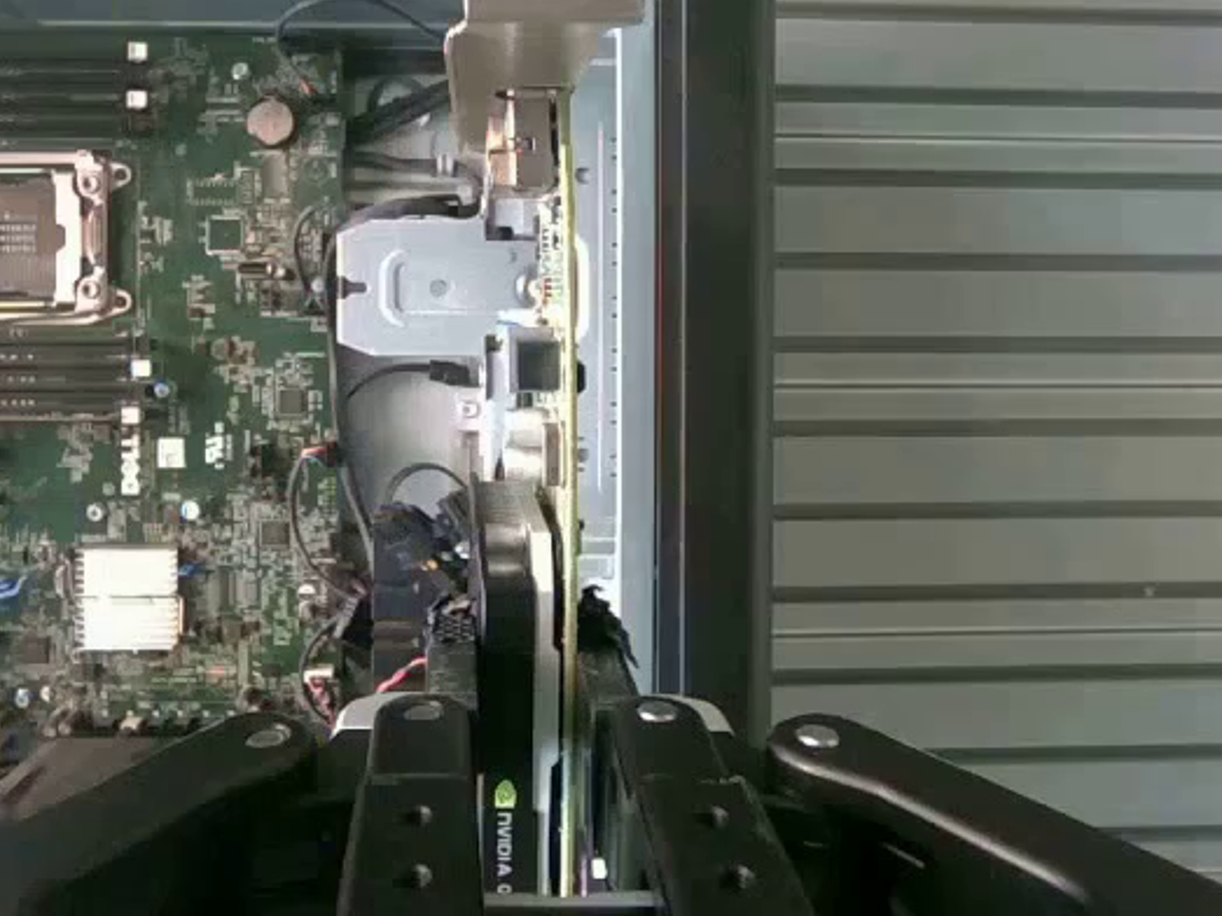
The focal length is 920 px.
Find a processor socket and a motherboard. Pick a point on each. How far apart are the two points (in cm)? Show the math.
Processor socket: at (10, 244), depth ≈ 32.8 cm
Motherboard: at (36, 379), depth ≈ 33.0 cm
Difference in the image plane ≈ 4.9 cm
Depth difference = 33.0 - 32.8 = 0.2 cm
Straight-line distance = √(difference in the image plane² + depth difference²) = √(4.9² + 0.2²) = 4.9 cm
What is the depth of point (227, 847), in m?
0.090
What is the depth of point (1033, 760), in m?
0.348
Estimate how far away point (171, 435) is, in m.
0.331
